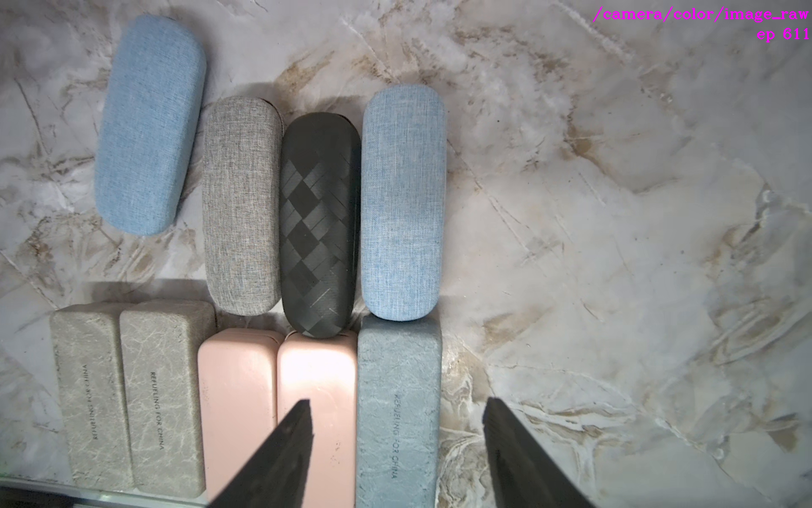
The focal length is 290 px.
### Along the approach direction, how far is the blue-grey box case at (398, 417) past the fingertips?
Around 8.1 cm

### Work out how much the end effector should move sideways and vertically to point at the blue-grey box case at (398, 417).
Left 0.3 cm, down 11.6 cm

